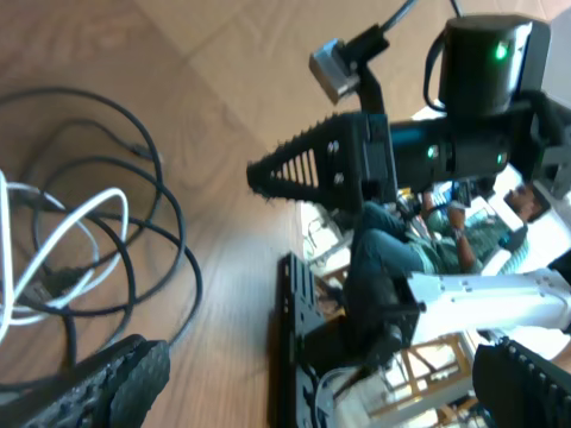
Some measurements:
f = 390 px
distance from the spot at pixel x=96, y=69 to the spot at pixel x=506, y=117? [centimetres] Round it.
50 cm.
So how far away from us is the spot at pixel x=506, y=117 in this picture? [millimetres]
281 mm.
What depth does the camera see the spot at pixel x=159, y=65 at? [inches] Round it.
28 in.
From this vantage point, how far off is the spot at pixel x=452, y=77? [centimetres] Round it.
25 cm.
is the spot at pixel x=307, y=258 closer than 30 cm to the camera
No.
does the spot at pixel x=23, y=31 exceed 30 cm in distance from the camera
Yes.
